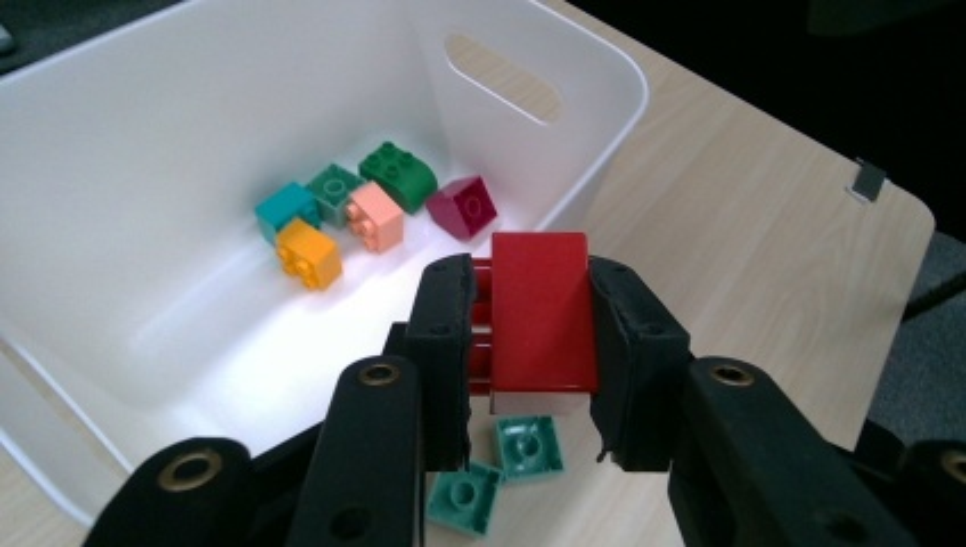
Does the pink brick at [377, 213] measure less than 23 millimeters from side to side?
Nope.
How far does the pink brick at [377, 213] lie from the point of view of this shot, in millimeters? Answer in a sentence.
The distance from the camera to the pink brick at [377, 213] is 303 millimeters.
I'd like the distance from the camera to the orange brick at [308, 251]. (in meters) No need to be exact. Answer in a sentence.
The orange brick at [308, 251] is at a depth of 0.28 meters.
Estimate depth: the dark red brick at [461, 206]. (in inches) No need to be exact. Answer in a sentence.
Along the camera's viewing axis, the dark red brick at [461, 206] is 13 inches out.
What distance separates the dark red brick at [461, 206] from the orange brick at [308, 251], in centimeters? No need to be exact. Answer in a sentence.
Measured in 3D, the distance from the dark red brick at [461, 206] to the orange brick at [308, 251] is 10 centimeters.
